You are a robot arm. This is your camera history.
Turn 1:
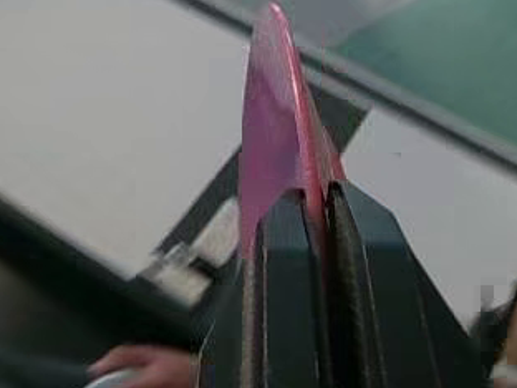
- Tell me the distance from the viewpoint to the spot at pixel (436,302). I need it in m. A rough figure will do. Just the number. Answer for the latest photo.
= 0.08
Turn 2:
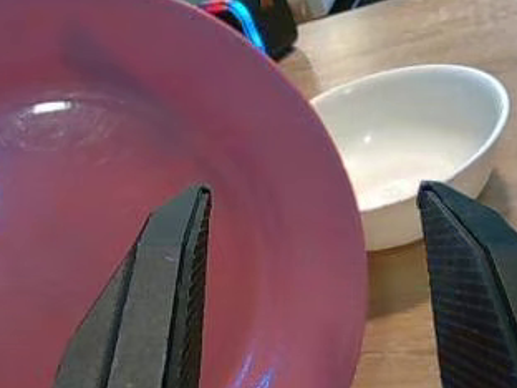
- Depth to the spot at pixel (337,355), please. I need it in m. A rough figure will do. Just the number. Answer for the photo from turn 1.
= 0.08
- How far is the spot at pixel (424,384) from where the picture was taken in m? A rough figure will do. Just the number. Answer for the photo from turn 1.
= 0.07
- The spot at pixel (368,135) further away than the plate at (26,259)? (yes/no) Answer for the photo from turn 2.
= yes
